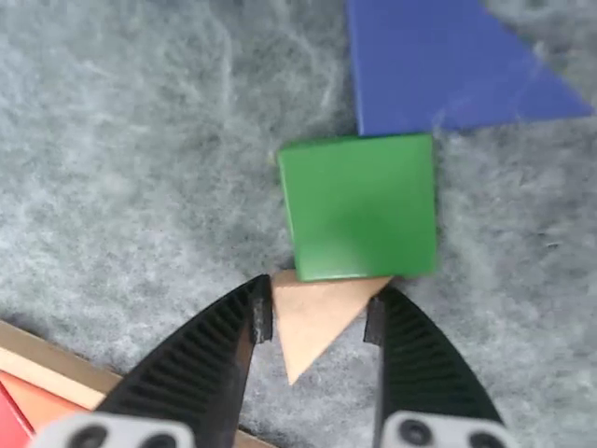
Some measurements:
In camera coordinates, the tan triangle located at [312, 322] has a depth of 11.7 centimetres.
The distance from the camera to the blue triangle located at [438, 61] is 9.0 centimetres.
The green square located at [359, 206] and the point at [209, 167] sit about 4.0 centimetres from each other.
